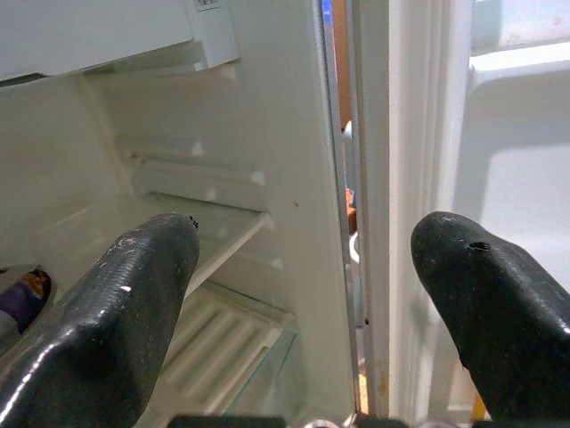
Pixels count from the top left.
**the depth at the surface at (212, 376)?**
0.442 m

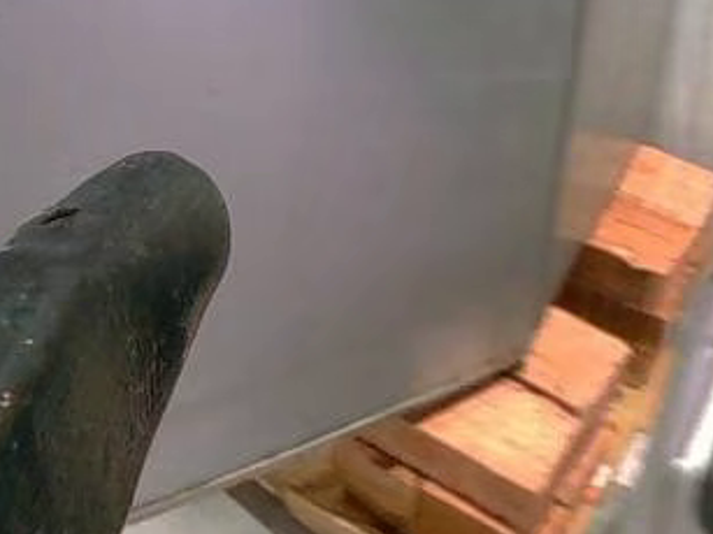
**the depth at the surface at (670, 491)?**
0.482 m

